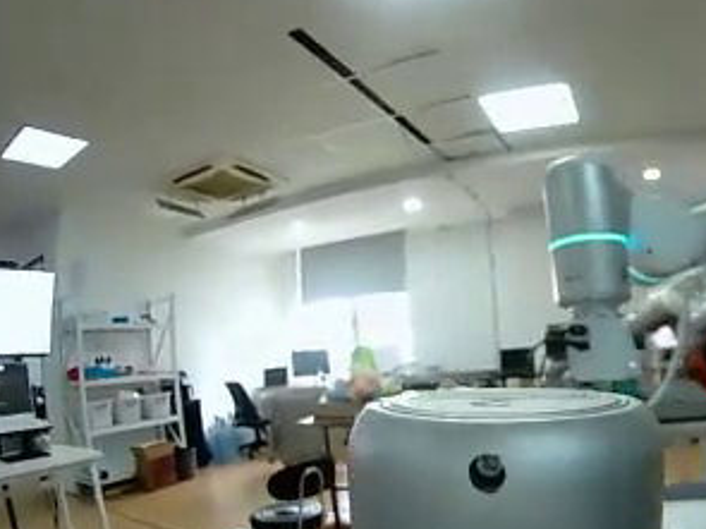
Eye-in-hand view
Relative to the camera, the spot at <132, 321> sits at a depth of 15.3 ft.
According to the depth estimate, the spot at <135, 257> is 16.5 ft from the camera.
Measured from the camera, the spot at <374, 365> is 8.2 ft away.
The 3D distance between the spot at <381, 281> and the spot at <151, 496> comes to 10.3 ft.
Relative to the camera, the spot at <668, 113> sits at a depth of 10.1 ft.
